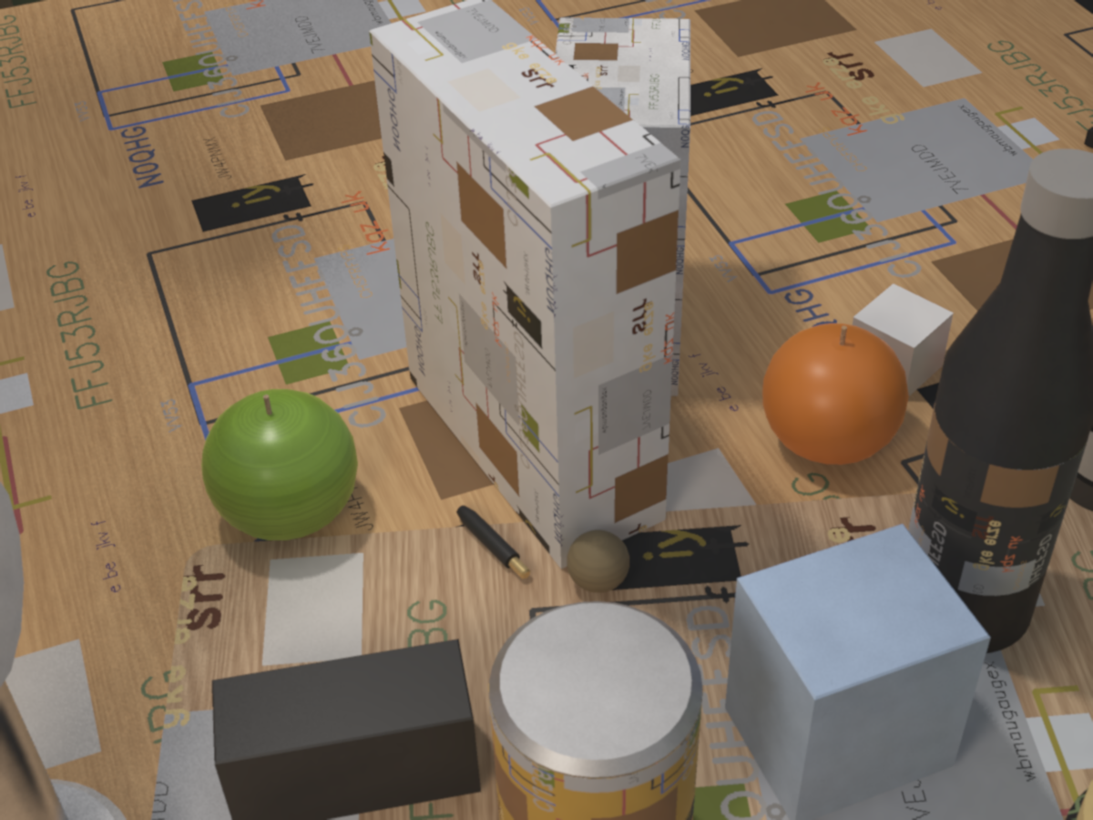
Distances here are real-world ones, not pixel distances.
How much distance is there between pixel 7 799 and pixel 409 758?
155 millimetres

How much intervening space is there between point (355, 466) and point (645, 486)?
0.136m

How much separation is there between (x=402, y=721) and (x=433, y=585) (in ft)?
0.402

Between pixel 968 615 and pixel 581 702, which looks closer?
pixel 581 702

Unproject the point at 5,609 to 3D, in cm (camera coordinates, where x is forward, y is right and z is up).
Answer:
(45.2, -16.3, -6.0)

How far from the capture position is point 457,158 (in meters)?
0.616

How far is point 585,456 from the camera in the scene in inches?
25.70

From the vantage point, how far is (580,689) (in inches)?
20.14

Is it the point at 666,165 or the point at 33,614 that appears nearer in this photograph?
the point at 666,165

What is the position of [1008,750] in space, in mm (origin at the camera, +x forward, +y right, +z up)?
(618, 191, -140)

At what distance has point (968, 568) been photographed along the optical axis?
61.8cm

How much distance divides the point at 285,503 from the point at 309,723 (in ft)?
0.421

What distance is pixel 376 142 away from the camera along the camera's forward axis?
96.0cm

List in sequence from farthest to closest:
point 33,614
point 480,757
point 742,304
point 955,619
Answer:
point 742,304, point 33,614, point 480,757, point 955,619

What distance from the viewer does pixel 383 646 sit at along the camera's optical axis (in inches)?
26.18

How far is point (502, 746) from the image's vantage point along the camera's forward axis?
0.512 metres

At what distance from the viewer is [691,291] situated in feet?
2.762
